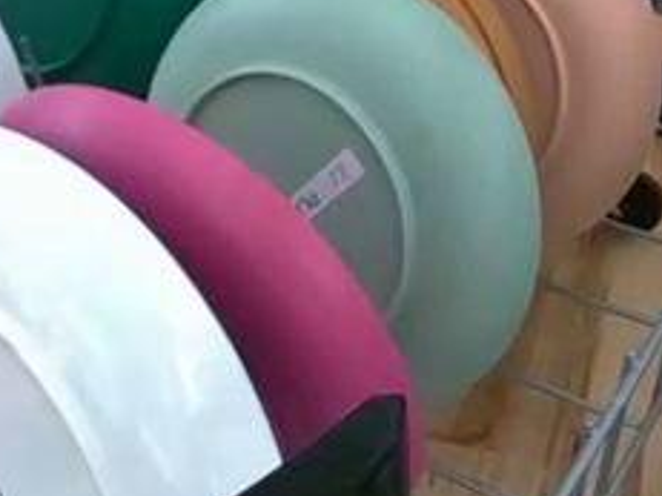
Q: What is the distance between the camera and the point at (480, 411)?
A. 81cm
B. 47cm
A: B
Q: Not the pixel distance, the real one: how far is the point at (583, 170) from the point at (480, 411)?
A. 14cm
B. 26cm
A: A
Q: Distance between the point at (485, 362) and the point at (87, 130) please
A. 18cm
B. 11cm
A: A
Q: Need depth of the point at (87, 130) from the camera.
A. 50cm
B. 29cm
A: B
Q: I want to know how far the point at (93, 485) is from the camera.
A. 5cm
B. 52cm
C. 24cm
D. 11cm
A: C
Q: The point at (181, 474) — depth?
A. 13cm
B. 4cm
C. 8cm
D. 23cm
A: D
